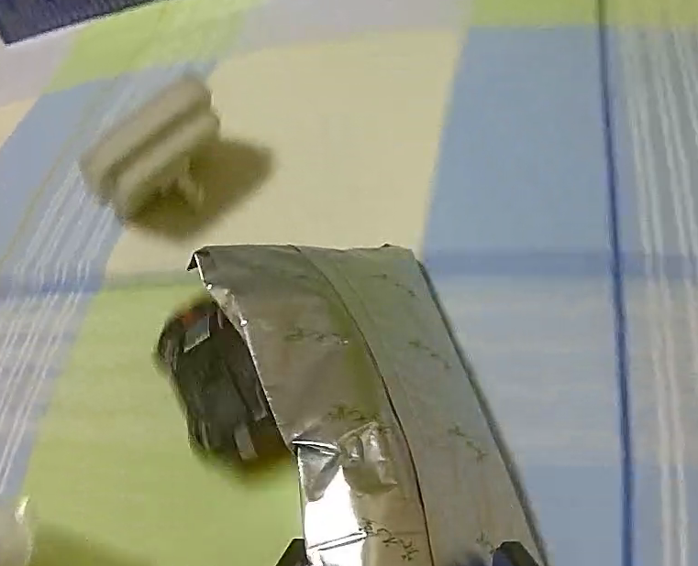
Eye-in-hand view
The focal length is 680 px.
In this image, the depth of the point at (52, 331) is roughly 11.5 inches.
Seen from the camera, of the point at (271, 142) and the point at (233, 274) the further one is the point at (271, 142).
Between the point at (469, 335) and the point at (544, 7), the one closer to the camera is the point at (469, 335).
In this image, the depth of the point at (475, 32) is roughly 14.2 inches.
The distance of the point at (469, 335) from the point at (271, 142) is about 6.0 inches.
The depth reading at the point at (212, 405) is 8.7 inches.
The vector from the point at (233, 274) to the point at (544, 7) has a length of 11.9 inches.
